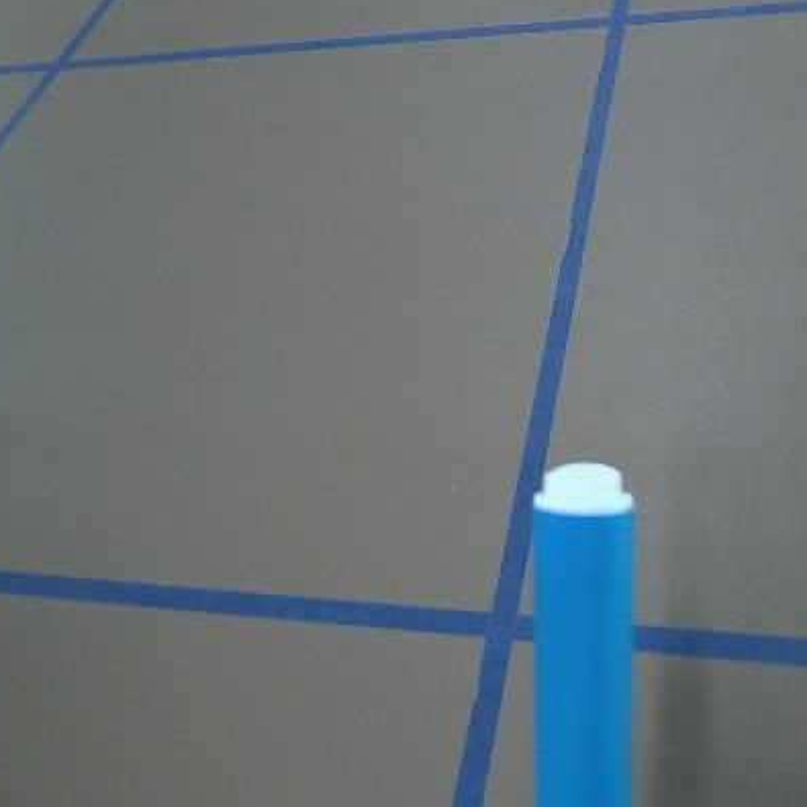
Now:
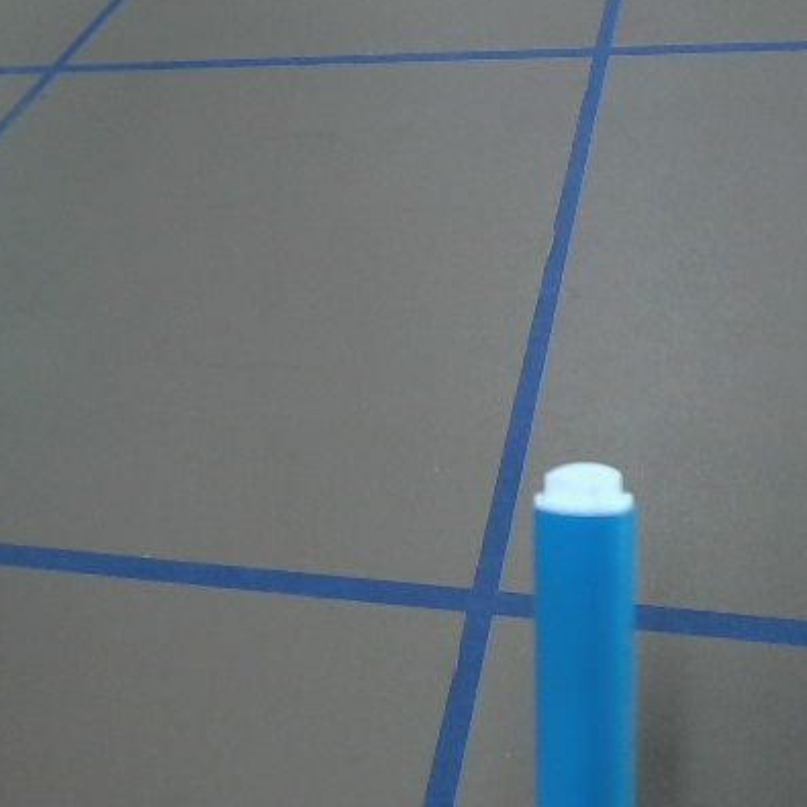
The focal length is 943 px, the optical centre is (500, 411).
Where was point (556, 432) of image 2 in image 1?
[576, 443]
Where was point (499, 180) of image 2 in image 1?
[512, 169]
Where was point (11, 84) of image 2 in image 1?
[16, 84]
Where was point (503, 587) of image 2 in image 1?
[523, 610]
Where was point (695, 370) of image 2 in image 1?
[719, 371]
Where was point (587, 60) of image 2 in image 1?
[603, 31]
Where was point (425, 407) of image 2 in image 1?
[441, 418]
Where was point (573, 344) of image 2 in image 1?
[591, 345]
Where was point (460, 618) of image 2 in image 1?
[480, 644]
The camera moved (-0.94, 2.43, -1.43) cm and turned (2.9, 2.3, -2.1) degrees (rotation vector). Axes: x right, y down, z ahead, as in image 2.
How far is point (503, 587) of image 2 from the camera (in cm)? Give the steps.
In image 1: (523, 610)
Lens distortion: small
Corrected for the turn = (523, 610) rotated by (-2.9, -2.3, 2.1) degrees = (477, 660)
Parallax in y = 660 − 587 = 73 px
Pixels from centre = 660 − 411 = 249 px
Depth = (focal length × move down − pixels from centre × move ahead) / parallax = (943 × 2.43 − 249 × (-1.43)) / 73 = (2291.49 − (-356.07)) / 73 = 2647.56 / 73 = 36.3 cm
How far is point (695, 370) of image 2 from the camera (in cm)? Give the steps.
In image 1: (719, 371)
Lens distortion: small
Corrected for the turn = (719, 371) rotated by (-2.9, -2.3, 2.1) degrees = (680, 426)
Parallax in y = 426 − 370 = 56 px
Pixels from centre = 426 − 411 = 15 px
Depth = (focal length × move down − pixels from centre × move ahead) / parallax = (943 × 2.43 − 15 × (-1.43)) / 56 = (2291.49 − (-21.45)) / 56 = 2312.94 / 56 = 41.3 cm
